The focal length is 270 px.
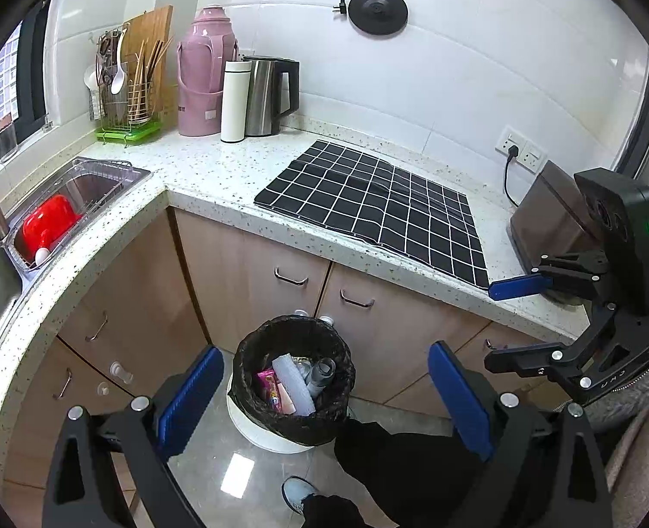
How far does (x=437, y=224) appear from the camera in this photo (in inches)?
20.43

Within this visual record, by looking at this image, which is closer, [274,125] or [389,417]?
[274,125]

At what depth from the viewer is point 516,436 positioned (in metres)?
0.05

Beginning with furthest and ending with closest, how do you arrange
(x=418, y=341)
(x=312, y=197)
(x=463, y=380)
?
(x=418, y=341) → (x=312, y=197) → (x=463, y=380)

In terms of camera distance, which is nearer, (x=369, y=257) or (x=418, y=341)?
(x=369, y=257)

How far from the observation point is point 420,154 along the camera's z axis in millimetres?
721

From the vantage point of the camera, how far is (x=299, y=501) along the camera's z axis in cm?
62.0

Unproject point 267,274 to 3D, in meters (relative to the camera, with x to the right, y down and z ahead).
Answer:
(-0.121, 0.022, 0.552)

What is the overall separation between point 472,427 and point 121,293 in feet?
1.85

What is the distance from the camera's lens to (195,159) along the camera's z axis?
537 millimetres

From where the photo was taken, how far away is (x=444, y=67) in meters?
0.52

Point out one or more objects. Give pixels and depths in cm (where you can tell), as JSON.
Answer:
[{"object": "utensil rack", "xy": [123, 95]}, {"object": "pink flask", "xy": [203, 73], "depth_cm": 48.6}, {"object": "white bottle", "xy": [233, 101], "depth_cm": 54.2}, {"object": "trash bin", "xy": [293, 384], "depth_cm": 55.3}, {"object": "black checked mat", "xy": [374, 203], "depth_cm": 51.8}, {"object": "sink", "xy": [72, 194]}]

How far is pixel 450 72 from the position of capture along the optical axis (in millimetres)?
527

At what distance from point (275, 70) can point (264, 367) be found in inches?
30.71

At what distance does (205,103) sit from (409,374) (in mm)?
941

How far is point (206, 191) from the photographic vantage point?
1.488ft

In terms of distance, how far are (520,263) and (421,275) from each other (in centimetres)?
34.1

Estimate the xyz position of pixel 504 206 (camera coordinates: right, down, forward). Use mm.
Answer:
(600, -200, 721)
